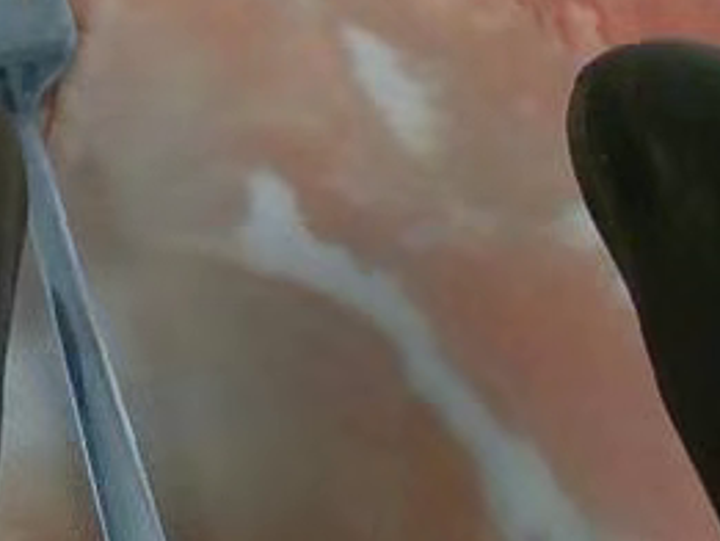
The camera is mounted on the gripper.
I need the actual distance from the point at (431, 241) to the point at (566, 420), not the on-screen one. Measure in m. I'd say 0.029 m.
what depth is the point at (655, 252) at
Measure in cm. Roughly 9.4 cm from the viewpoint.
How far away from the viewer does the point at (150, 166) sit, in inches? It's about 6.1 in away.
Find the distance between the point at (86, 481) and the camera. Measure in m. Maybe 0.130 m.
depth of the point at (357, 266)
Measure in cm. 14.9 cm.
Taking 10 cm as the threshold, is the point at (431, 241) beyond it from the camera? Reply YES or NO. YES
